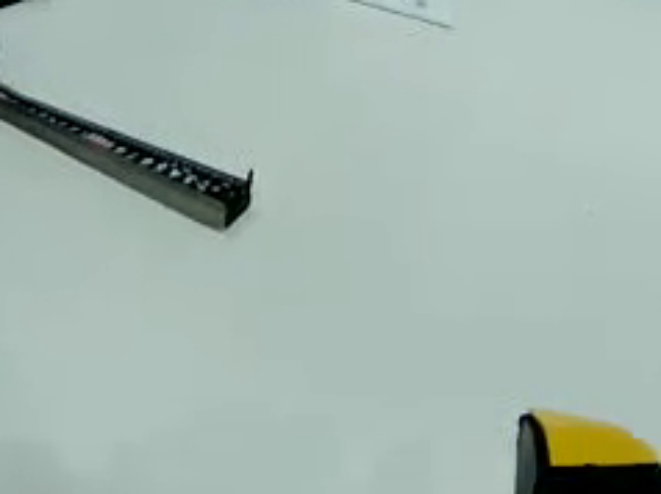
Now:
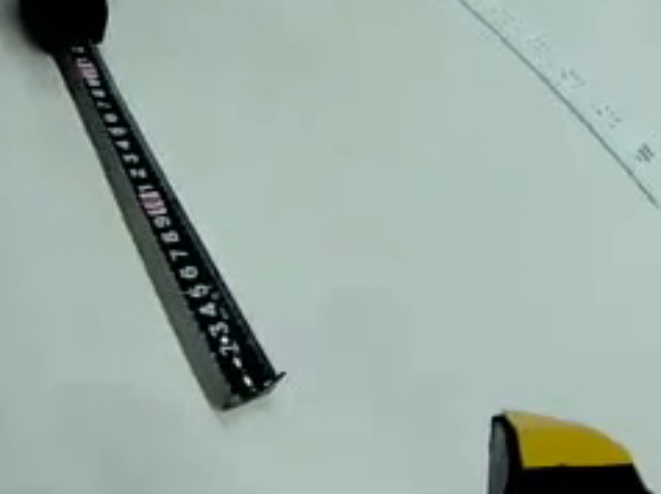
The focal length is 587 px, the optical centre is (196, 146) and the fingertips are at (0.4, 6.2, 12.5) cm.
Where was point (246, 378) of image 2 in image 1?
[233, 194]
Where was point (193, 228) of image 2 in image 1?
[135, 140]
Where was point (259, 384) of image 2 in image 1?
[244, 195]
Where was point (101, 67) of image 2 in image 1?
[6, 90]
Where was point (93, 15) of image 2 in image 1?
out of view
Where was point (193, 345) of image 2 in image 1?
[180, 199]
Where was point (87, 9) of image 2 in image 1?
out of view
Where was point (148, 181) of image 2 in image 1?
[84, 130]
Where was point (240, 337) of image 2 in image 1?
[211, 176]
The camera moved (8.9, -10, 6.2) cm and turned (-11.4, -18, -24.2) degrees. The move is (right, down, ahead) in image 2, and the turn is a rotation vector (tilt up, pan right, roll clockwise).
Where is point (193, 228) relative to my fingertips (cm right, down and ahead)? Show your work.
In image 1: (135, 140)
Lens distortion: small
Corrected for the turn = (135, 140) rotated by (11.4, 18, 24.2) degrees = (351, 37)
Shift in y = 37 − 228 = -191 px
Pixels from centre = 37 − 146 = -109 px
Depth = (focal length × move down − pixels from centre × move ahead) ÷ shift = (587 × (-10) − (-109) × 6.2) ÷ (-191) = (-5870 − (-675.8)) ÷ (-191) = -5194.2 ÷ (-191) = 27.2 cm
Right of the camera = (x − centre x) × depth ÷ focal length = (193 − 196) × 27.2 ÷ 587 = -0.1 cm
Down from the camera = (y − centre y) × depth ÷ focal length = (228 − 146) × 27.2 ÷ 587 = 3.8 cm
From the fingertips = (right, down, depth) − fingertips = (-0.1, 3.8, 27.2) − (0.4, 6.2, 12.5) = (-0.5, -2.4, 14.7) cm
Is that point where the fingertips would close? no
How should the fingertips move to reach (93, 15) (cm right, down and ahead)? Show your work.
In image 1: out of view, so can't triangulate
Depth ≈ 34.3 cm
Right of the camera ≈ -6.2 cm
Down from the camera ≈ -7.9 cm
From the fingertips = (right, down, depth) − fingertips = (-6.2, -7.9, 34.3) − (0.4, 6.2, 12.5) = (-6.6, -14.1, 21.8) cm
Is that point where the fingertips would close? no
